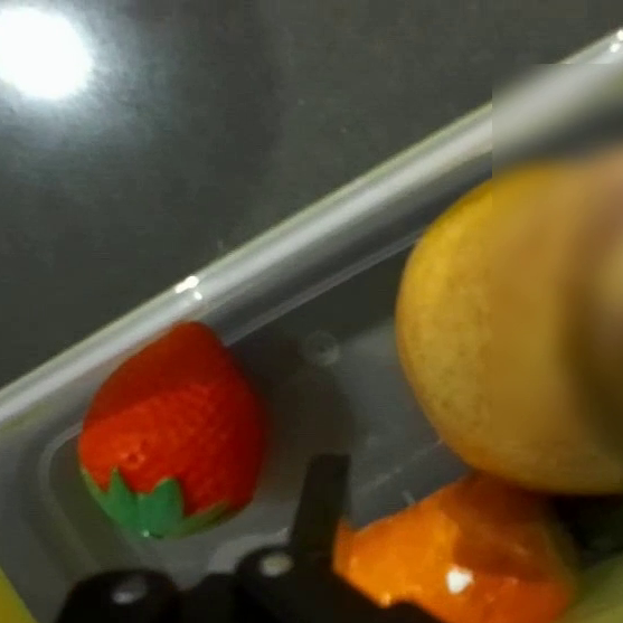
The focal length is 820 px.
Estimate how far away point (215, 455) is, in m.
0.18
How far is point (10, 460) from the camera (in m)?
0.23
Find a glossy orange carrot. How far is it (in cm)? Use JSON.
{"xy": [473, 547], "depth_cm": 17.4}
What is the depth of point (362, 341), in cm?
20.8
